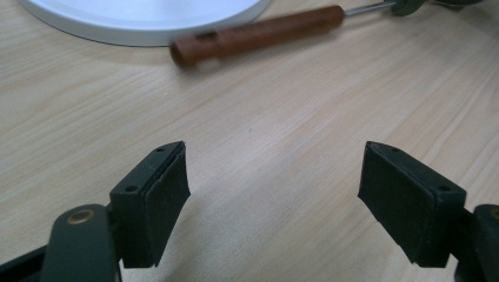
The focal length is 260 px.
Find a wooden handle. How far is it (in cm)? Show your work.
Pixel: (231, 41)
Opposite edges: (254, 22), (260, 47)
Size in the image = √((260 - 254)² + (47 - 22)²) = 26 px
True size ≈ 1.7 cm
Depth = focal length × true size / size in the image = 260 × 1.7 / 26 = 17.0 cm
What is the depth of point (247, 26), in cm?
16.8
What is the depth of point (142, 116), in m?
0.143
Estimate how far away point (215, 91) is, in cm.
15.8
